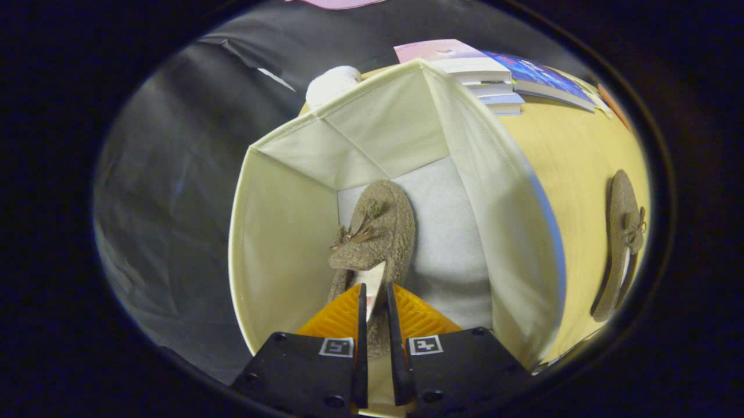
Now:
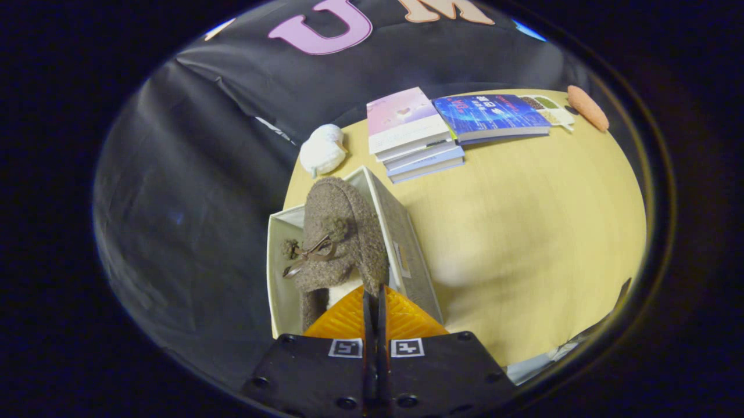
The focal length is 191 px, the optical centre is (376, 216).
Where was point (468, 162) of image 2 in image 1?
[525, 114]
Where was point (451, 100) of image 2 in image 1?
[496, 55]
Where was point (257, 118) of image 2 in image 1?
[260, 70]
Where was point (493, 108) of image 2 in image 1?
[542, 71]
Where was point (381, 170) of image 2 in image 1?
hidden
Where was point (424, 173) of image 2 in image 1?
hidden
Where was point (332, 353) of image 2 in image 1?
on the gripper
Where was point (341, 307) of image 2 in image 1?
on the gripper
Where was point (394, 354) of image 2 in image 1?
on the gripper
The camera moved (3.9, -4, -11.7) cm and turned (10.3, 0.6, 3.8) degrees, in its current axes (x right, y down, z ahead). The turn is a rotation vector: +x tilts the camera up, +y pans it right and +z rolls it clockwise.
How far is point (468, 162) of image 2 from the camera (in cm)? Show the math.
Same point in image 1: (525, 114)
Lens distortion: too large to triangulate
Estimated depth: about 34.6 cm
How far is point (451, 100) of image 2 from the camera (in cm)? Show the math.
Same point in image 1: (496, 55)
Lens distortion: too large to triangulate
Estimated depth: about 36.0 cm
